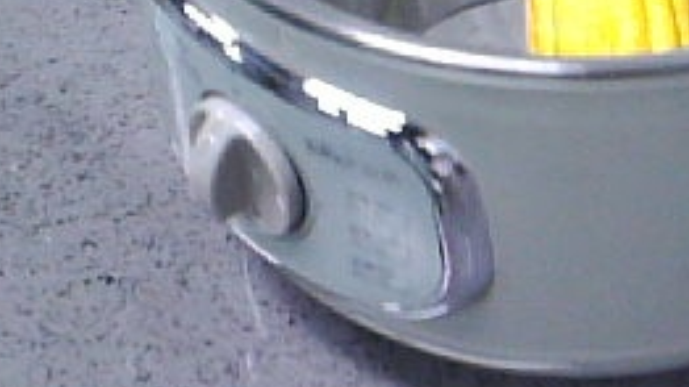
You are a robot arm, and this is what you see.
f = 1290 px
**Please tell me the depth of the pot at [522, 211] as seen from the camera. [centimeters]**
Approximately 30.0cm.

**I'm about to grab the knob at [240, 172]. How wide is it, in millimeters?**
roughly 38mm

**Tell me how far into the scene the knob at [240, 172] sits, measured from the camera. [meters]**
0.322m from the camera.

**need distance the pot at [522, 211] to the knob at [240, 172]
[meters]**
My estimate is 0.074m.

